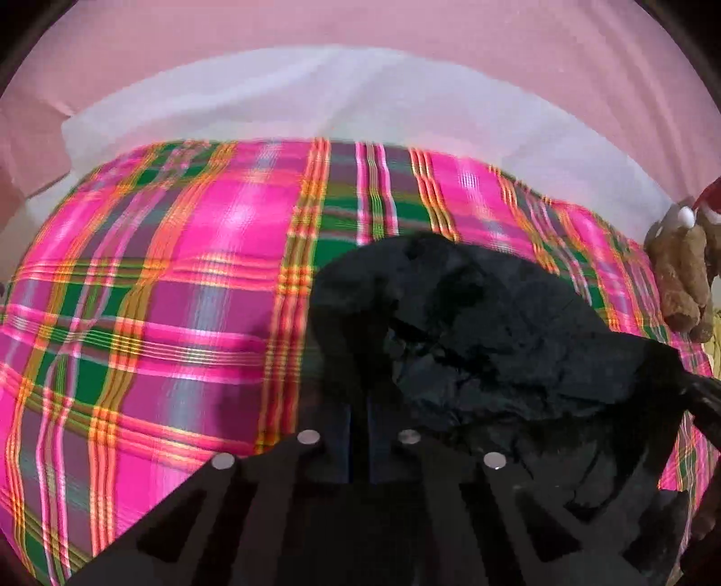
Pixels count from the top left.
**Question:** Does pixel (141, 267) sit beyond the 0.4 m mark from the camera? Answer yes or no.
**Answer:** no

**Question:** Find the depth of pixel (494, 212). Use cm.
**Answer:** Depth: 30.9 cm.

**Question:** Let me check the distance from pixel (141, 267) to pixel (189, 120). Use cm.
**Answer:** About 30.0 cm.

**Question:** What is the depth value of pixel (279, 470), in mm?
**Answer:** Pixel (279, 470) sits about 64 mm away.

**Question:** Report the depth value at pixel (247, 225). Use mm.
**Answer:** Pixel (247, 225) sits about 231 mm away.

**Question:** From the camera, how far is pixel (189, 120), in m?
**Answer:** 0.307 m or so.

